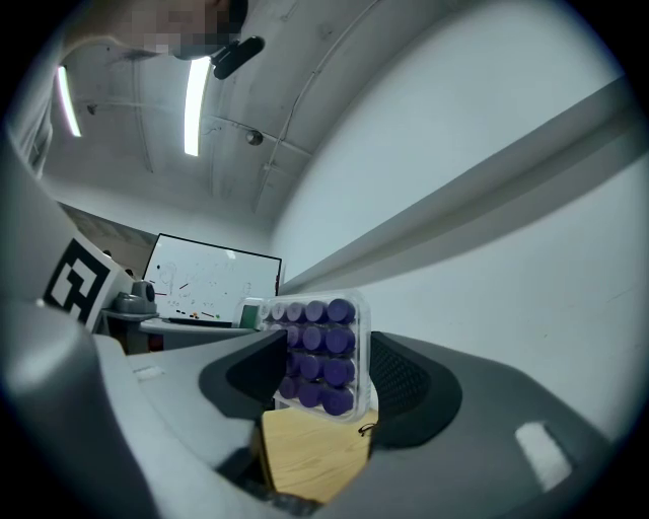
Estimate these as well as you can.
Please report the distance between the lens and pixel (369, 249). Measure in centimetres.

about 71.3 centimetres

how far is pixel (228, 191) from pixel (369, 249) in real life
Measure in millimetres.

about 2928 millimetres

